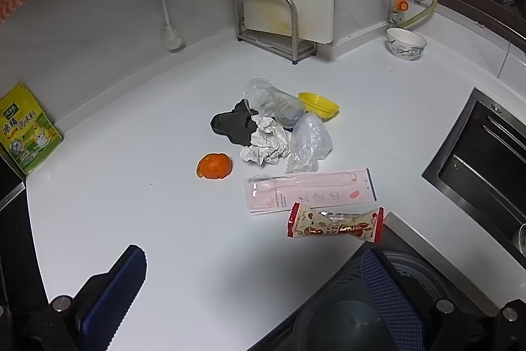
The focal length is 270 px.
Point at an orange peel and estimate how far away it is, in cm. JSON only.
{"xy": [214, 165], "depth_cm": 38.5}
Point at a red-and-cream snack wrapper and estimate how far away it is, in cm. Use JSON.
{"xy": [334, 225], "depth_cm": 31.7}
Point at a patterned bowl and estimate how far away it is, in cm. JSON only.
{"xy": [406, 44], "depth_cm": 53.9}
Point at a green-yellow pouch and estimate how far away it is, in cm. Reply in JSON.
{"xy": [26, 132], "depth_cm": 42.1}
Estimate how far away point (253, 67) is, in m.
0.59
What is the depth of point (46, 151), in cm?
47.0
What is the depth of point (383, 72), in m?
0.56
